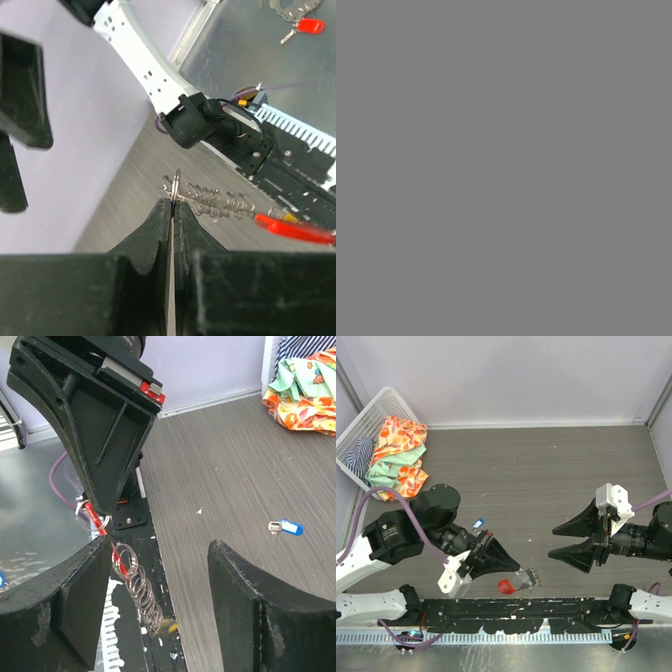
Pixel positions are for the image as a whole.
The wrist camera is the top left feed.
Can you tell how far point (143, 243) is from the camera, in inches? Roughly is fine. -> 4 in
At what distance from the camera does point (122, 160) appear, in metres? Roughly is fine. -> 0.83 m
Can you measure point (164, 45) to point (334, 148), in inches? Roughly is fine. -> 19 in
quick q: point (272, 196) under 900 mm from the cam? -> Yes
